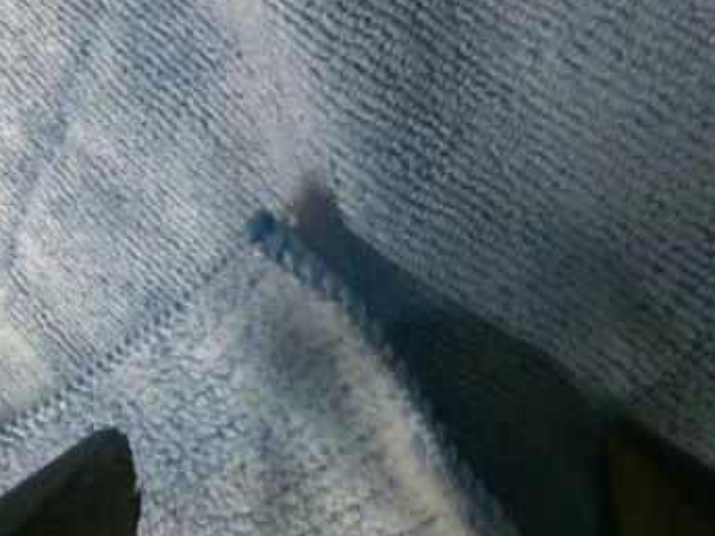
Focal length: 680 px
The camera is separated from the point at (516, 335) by 10cm.
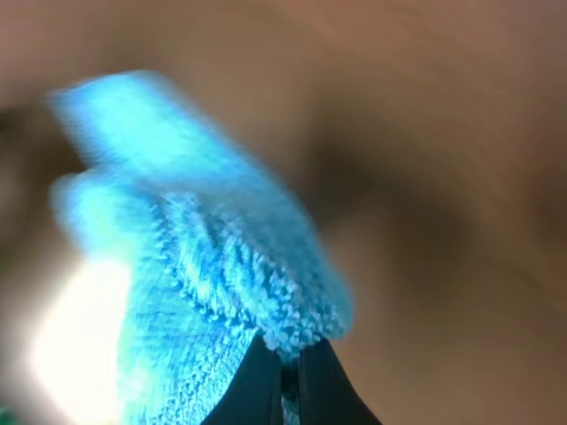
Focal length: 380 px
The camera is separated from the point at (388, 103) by 32cm.
